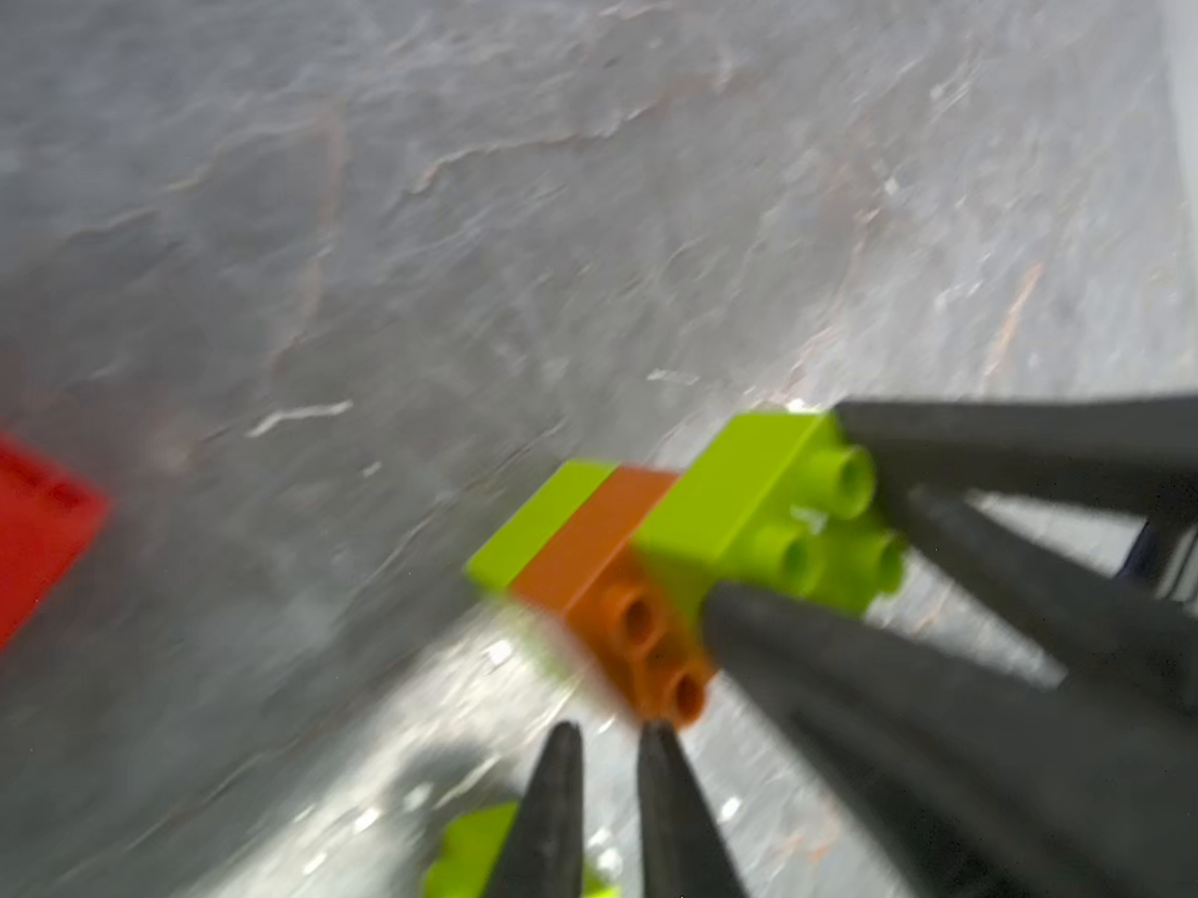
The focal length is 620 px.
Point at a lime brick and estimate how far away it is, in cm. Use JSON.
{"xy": [764, 518], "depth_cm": 8.9}
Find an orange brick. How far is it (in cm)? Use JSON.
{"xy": [585, 579], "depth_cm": 9.7}
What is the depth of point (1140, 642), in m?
0.09
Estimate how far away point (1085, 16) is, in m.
0.32
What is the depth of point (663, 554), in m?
0.09
